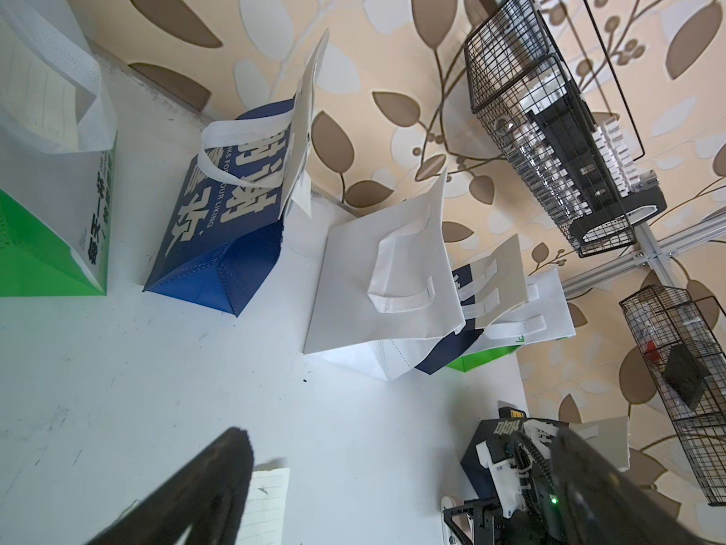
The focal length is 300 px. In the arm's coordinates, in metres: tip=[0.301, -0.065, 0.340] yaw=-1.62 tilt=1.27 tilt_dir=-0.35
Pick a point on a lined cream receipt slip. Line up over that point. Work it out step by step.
Lined cream receipt slip: at (43, 93)
Going straight down, the gripper lands at: (151, 504)
Gap right in the image: about -0.187 m
Gap up in the image: about 0.200 m
Image right, in the arm's axes = (cos(yaw), sin(yaw)) = (cos(-1.62), sin(-1.62)) = (-0.049, -0.999)
Image up, in the arm's axes = (-sin(yaw), cos(yaw)) = (0.999, -0.049)
Move = gap right * image right + gap up * image up = -0.187 * (-0.049, -0.999) + 0.200 * (0.999, -0.049) = (0.209, 0.177) m
Goal = tip + move = (0.301, -0.065) + (0.209, 0.177) = (0.510, 0.112) m
Distance to move = sqrt(0.209^2 + 0.177^2) = 0.274 m
Already lined up (within 0.02 m)? 0.274 >= 0.02, so no
